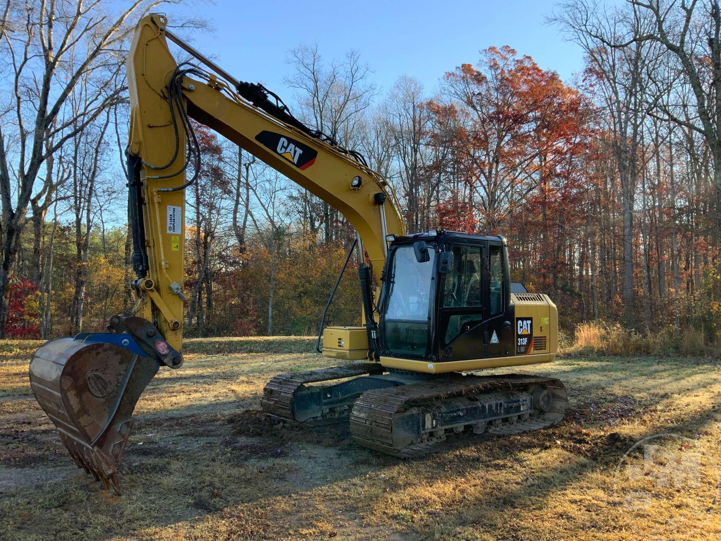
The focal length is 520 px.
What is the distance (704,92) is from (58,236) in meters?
30.2

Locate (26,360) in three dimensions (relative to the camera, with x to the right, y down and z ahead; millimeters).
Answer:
(-8768, 2371, 13672)

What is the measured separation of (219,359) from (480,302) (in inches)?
381

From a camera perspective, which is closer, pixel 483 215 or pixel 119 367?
pixel 119 367

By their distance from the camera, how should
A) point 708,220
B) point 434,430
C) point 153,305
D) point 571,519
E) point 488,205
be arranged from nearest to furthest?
point 571,519
point 153,305
point 434,430
point 708,220
point 488,205

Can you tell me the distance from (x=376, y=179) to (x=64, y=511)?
203 inches

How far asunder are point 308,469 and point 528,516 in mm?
2203

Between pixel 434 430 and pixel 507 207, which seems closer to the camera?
pixel 434 430

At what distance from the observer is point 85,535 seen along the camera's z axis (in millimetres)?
3768

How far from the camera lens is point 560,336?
17969 millimetres

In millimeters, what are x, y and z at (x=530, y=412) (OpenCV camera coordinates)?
(2392, 2005, 7344)

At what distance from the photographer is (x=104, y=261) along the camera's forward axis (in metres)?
26.7

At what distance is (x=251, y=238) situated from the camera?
29812 mm

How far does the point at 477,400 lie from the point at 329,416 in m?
2.05

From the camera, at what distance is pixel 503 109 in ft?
76.7

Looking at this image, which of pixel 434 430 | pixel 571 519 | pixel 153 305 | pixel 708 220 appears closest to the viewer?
pixel 571 519

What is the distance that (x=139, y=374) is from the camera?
15.1ft

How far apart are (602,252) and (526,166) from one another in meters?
10.7

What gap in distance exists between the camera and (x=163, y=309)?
5.06 m

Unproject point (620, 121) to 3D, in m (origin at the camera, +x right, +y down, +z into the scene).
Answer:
(11.49, -6.61, 23.03)

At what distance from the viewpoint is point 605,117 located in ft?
80.2

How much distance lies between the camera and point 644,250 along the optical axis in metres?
26.3

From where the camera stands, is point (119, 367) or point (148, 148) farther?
point (148, 148)
